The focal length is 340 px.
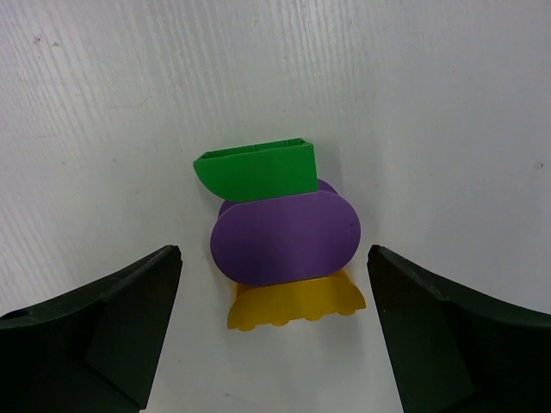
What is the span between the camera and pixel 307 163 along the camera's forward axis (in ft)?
0.43

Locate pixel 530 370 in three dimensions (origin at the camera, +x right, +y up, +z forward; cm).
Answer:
(4.2, -2.7, 5.4)

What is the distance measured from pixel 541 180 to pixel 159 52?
0.648ft

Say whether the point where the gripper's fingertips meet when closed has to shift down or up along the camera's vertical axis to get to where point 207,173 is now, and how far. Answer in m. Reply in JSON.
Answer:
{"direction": "up", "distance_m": 0.033}

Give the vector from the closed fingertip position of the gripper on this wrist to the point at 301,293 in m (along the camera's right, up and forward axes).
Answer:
(0.013, -0.018, -0.001)

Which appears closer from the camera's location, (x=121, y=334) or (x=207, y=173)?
(x=121, y=334)

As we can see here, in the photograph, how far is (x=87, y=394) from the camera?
77mm

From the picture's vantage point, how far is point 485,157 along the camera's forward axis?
16.8cm

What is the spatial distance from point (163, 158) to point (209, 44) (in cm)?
5.6

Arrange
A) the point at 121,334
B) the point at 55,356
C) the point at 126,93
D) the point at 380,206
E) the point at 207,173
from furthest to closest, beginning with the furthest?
1. the point at 380,206
2. the point at 126,93
3. the point at 207,173
4. the point at 121,334
5. the point at 55,356

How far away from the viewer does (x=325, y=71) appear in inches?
6.03

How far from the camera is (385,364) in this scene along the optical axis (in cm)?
19.9

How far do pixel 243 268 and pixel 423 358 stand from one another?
0.07 m

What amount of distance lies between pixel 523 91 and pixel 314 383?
0.623 feet

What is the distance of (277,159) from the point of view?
5.16 inches

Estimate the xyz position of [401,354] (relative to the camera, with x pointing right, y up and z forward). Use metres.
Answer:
(0.042, -0.048, 0.109)

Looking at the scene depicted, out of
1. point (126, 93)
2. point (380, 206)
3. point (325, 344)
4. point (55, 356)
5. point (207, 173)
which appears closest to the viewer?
point (55, 356)

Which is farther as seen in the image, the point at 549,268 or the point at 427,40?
the point at 549,268

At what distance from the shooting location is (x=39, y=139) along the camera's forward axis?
15.4 cm

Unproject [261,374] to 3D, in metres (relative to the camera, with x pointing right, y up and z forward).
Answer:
(-0.006, -0.098, 0.196)

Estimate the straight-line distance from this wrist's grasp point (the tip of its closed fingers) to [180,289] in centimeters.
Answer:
6.2

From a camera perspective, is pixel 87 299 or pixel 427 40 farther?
pixel 427 40

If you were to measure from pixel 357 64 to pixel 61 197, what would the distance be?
0.15 meters

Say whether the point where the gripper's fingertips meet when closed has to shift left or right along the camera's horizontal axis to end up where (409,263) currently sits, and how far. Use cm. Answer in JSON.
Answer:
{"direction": "right", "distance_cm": 4.7}

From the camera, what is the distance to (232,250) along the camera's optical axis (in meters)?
0.14

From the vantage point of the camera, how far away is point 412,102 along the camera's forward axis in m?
0.16

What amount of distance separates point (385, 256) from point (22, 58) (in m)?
0.17
